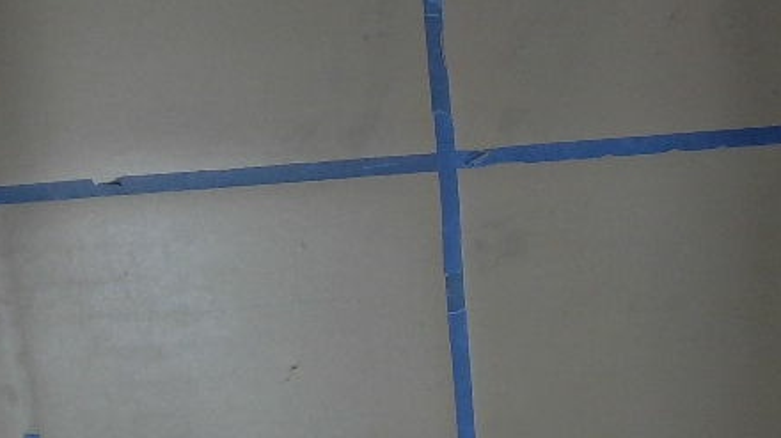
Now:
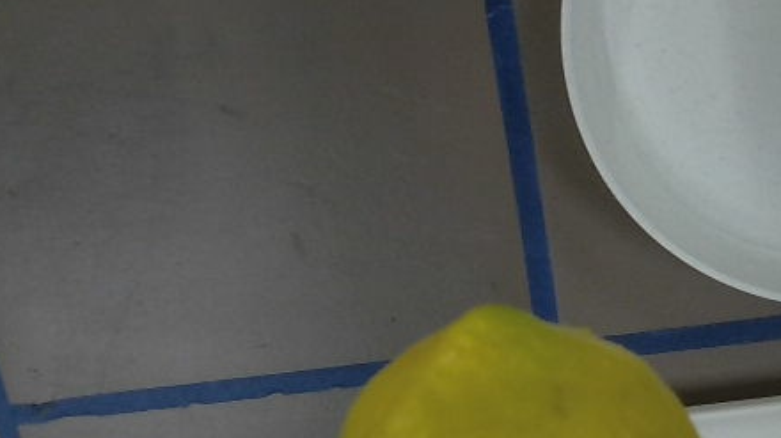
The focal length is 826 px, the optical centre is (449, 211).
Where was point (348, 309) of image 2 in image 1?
[742, 83]
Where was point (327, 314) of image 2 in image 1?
[725, 87]
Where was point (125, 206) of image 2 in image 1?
out of view
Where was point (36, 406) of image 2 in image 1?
[476, 153]
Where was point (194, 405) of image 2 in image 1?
[607, 157]
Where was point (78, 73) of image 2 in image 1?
out of view
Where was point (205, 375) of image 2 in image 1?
[620, 132]
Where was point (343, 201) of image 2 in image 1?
out of view
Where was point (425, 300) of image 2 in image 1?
out of view
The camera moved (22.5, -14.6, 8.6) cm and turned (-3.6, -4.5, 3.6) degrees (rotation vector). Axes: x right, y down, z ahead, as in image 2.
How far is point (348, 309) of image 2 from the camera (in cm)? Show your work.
In image 1: (742, 83)
Lens distortion: small
Without the rotation = (742, 83) rotated by (3.6, 4.5, -3.6) degrees = (811, 3)
Disparity in x = 811 - 348 = 463 px
Pixels from centre = 811 - 449 = 362 px
Depth = (focal length * move right - pixels from centre * move ahead) / disparity = (826 * 22.5 - 362 * 8.6) / 463 = (18585 - 3113.2) / 463 = 15471.8 / 463 = 33.4 cm
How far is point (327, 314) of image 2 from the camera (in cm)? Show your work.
In image 1: (725, 87)
Lens distortion: small
Without the rotation = (725, 87) rotated by (3.6, 4.5, -3.6) degrees = (793, 9)
Disparity in x = 793 - 327 = 466 px
Pixels from centre = 793 - 449 = 344 px
Depth = (focal length * move right - pixels from centre * move ahead) / disparity = (826 * 22.5 - 344 * 8.6) / 466 = (18585 - 2958.4) / 466 = 15626.6 / 466 = 33.5 cm
